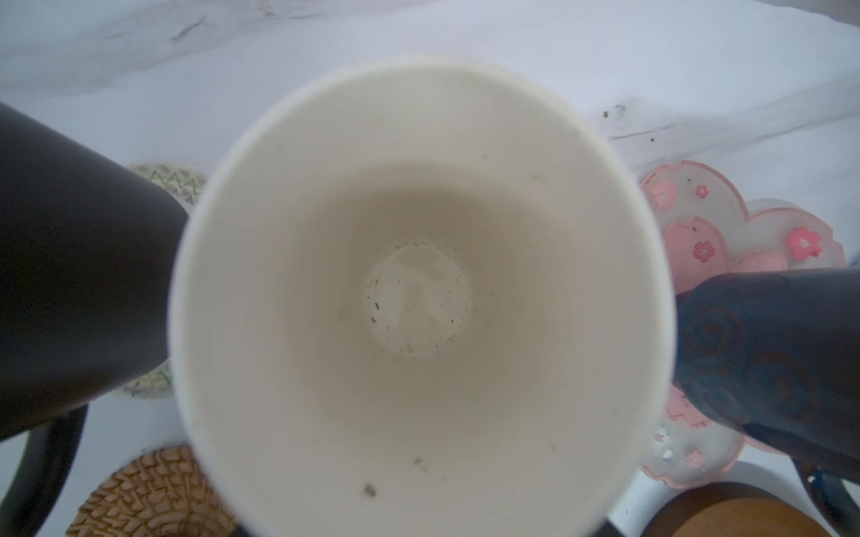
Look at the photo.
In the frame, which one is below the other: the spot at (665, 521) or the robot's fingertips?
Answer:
In the frame, the spot at (665, 521) is below the robot's fingertips.
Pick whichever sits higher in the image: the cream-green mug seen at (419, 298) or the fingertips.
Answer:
In the image, the cream-green mug seen at (419, 298) appears higher than the fingertips.
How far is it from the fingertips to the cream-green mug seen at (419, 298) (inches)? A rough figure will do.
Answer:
2 in from the fingertips.
